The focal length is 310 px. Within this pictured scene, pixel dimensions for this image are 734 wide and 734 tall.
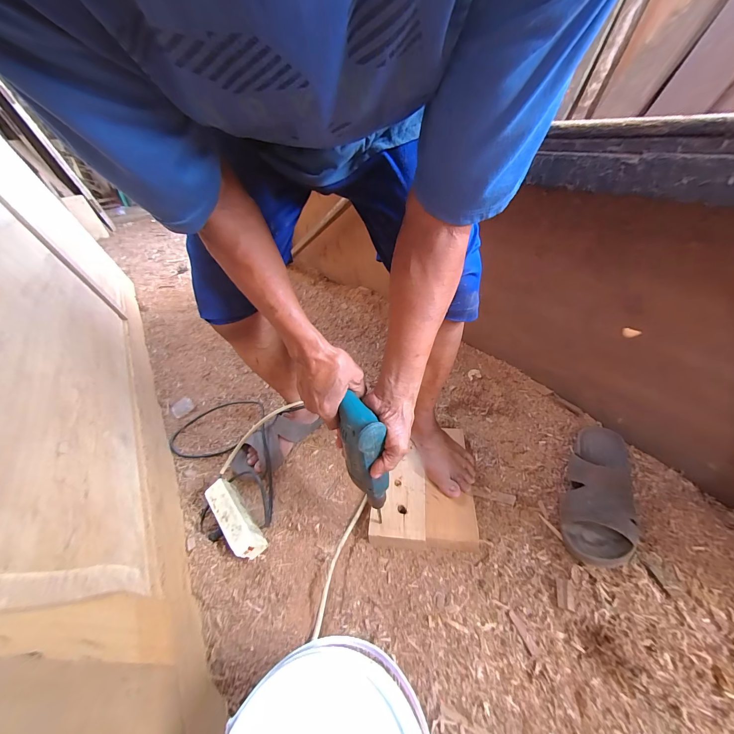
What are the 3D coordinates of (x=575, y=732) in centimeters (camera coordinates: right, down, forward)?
(25.4, 44.4, 37.9)

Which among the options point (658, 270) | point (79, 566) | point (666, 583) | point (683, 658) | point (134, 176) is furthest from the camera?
point (658, 270)

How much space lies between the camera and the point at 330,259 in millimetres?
1478

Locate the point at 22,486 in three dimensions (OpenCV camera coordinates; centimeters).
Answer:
(-39.1, 13.5, 35.3)

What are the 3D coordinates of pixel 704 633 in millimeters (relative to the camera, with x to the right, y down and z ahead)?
(469, 371, 433)

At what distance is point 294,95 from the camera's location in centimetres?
22.0

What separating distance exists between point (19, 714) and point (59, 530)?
180mm

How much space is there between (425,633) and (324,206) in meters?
1.137

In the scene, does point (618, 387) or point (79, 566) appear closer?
point (79, 566)

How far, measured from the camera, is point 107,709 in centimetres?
27.2

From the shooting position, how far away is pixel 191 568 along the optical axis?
0.501 meters

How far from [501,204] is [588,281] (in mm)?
436

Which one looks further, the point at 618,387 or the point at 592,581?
the point at 618,387

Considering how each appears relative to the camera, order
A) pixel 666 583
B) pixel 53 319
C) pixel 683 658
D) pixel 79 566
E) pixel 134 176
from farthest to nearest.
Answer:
pixel 53 319 > pixel 666 583 > pixel 683 658 > pixel 79 566 > pixel 134 176

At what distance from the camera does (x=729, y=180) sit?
1.153 feet

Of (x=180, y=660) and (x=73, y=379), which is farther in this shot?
(x=73, y=379)

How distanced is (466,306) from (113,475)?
62.1cm

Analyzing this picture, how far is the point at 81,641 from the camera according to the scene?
0.288 meters

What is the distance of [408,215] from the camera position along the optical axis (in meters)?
0.364

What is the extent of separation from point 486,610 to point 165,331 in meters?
1.385

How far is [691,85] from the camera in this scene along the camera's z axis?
808 millimetres

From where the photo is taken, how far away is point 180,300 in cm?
161.2

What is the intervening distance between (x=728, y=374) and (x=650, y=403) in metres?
0.130
